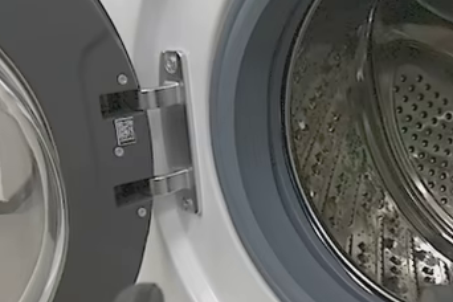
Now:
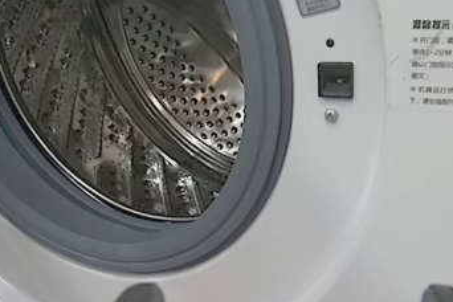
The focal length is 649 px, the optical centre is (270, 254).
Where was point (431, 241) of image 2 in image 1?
out of view
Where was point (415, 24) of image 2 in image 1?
out of view
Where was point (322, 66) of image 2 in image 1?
out of view
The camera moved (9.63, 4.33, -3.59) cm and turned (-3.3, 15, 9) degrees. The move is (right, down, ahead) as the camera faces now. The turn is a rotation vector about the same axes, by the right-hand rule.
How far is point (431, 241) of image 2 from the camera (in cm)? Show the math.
Same point in image 1: out of view, so can't triangulate
Depth by eye ≈ 40.6 cm
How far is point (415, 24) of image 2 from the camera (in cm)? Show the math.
Same point in image 1: out of view, so can't triangulate
Depth by eye ≈ 35.0 cm
